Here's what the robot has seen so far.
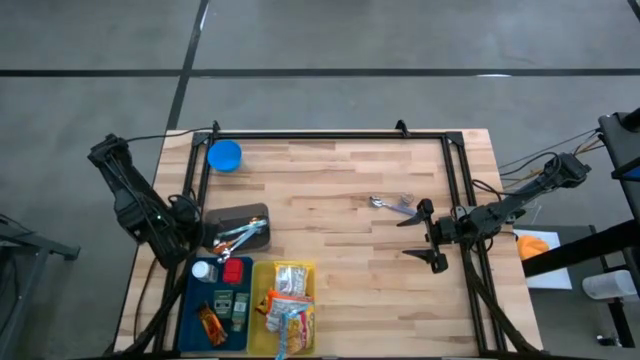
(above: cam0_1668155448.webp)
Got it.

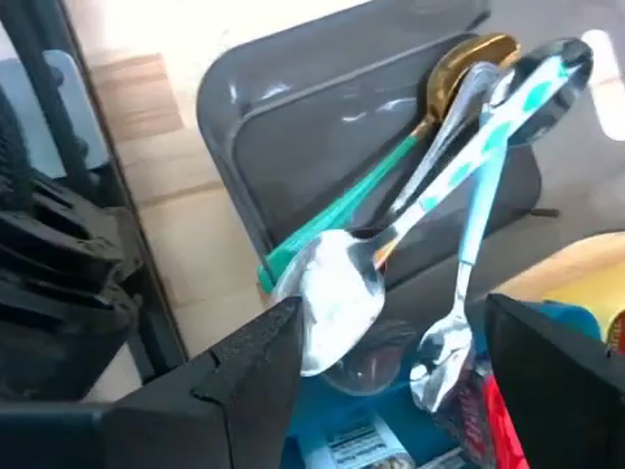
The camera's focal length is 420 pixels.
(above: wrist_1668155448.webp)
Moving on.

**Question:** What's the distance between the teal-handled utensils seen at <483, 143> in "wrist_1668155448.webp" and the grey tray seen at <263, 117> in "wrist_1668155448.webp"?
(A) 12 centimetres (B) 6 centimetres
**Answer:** (A)

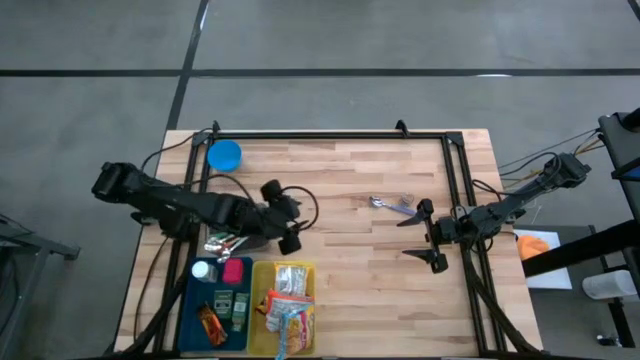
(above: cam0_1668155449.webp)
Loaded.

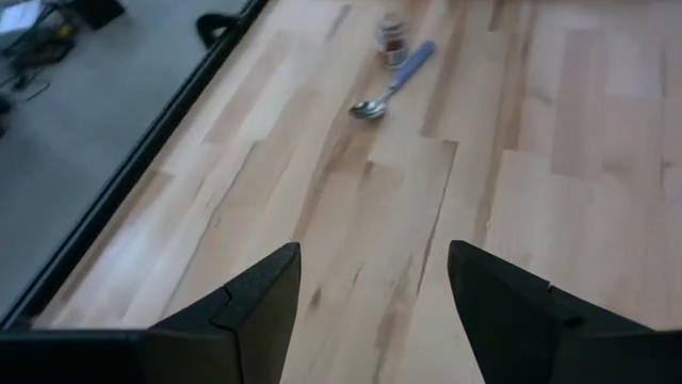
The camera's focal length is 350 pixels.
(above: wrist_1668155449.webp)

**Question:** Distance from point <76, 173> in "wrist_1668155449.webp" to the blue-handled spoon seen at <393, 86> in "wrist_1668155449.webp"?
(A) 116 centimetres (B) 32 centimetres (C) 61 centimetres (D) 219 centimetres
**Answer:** (D)

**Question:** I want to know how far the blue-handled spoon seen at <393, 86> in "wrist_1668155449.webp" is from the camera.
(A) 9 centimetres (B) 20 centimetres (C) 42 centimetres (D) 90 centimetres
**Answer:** (C)

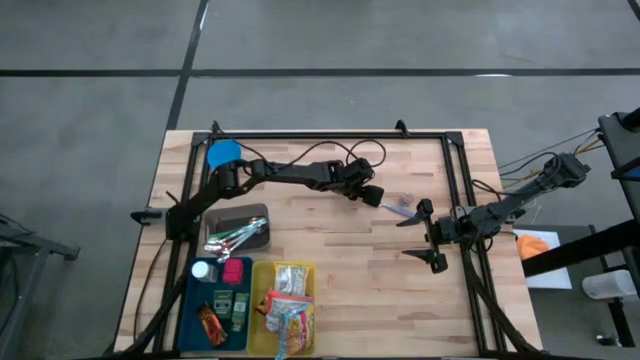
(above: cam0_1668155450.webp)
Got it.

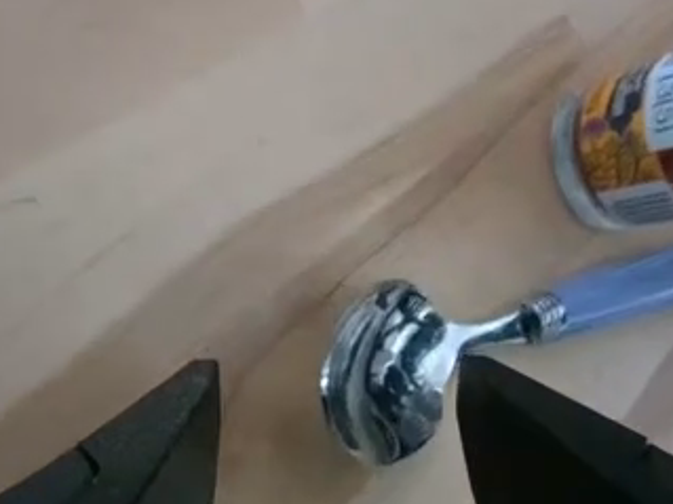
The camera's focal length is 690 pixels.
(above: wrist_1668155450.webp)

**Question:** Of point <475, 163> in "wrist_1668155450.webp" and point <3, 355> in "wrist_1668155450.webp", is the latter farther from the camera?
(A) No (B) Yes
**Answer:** (A)

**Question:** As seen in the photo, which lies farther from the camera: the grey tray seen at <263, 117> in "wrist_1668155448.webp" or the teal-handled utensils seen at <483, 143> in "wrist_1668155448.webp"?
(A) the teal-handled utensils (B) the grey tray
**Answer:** (B)

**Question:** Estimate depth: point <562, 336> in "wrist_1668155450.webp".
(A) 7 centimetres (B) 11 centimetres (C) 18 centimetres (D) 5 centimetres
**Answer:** (C)

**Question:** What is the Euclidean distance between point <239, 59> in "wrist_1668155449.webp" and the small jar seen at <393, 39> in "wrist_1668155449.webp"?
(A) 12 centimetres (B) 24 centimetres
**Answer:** (B)

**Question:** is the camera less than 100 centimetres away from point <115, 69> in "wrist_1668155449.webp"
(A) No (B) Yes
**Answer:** (A)

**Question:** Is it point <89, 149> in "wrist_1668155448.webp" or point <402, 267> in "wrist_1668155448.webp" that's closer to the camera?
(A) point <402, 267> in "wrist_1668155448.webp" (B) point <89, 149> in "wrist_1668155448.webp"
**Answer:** (B)

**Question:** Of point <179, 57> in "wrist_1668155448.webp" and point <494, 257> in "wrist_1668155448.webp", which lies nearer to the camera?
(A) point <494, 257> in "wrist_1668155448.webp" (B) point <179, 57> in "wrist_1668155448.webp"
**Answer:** (B)

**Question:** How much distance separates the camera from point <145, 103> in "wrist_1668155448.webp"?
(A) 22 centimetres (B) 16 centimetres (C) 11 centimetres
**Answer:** (A)

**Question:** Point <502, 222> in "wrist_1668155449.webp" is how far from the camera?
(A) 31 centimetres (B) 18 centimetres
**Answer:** (A)

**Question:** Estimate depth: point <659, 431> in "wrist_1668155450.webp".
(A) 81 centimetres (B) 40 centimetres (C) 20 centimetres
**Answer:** (C)

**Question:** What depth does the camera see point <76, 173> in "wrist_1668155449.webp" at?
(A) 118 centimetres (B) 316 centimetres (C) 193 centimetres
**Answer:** (C)

